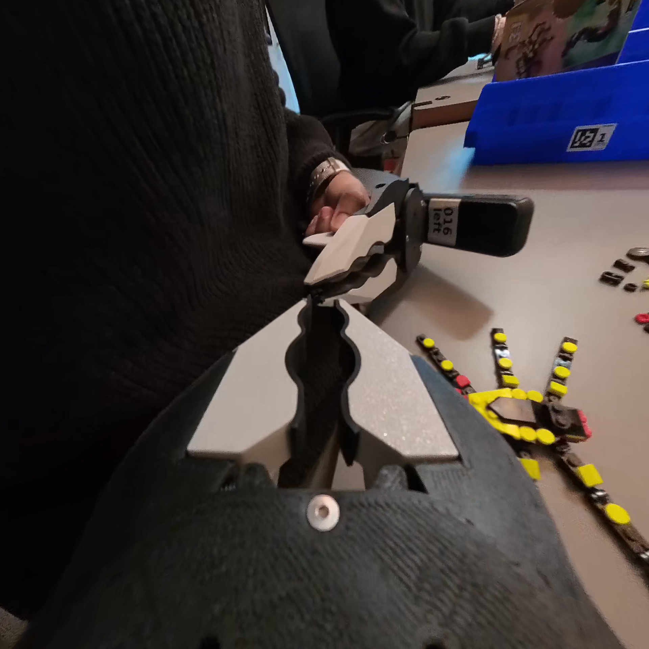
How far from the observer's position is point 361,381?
0.083 meters

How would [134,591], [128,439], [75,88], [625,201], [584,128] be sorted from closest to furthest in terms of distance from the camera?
1. [134,591]
2. [75,88]
3. [128,439]
4. [625,201]
5. [584,128]

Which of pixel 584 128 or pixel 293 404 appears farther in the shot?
pixel 584 128

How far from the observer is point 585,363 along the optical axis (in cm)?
19.2

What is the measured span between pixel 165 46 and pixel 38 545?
229 mm

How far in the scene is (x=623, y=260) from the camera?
0.248 meters

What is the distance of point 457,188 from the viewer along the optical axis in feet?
1.316

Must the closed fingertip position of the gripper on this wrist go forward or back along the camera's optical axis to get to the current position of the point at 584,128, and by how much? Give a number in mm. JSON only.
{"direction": "forward", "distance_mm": 200}

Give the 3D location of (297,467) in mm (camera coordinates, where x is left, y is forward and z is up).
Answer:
(18, 179, -94)

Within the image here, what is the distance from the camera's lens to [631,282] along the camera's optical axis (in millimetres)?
230

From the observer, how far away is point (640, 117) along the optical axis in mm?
325

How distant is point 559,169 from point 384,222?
0.362 metres

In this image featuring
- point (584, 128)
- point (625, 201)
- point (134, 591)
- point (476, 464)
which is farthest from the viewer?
point (584, 128)

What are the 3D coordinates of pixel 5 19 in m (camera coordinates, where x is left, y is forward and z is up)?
(0.086, 0.073, 0.082)

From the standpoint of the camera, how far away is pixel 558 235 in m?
0.289

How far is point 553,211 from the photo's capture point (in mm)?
318

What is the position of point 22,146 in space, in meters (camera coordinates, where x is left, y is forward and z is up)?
(0.092, 0.083, 0.054)

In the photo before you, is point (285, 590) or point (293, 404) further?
point (293, 404)

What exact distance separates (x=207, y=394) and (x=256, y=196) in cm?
15.2

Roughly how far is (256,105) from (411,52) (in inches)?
35.94

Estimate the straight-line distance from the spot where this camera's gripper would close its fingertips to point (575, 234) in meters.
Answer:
0.303

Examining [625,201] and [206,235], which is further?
[625,201]

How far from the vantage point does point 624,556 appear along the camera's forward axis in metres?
0.127

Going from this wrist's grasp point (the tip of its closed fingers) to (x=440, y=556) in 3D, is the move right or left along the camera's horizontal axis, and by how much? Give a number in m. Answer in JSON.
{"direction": "right", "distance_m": 0.019}

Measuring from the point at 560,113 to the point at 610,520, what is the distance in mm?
458

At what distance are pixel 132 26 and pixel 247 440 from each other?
0.139m

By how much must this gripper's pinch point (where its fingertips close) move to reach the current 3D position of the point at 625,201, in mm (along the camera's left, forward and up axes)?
(-335, 151, 122)
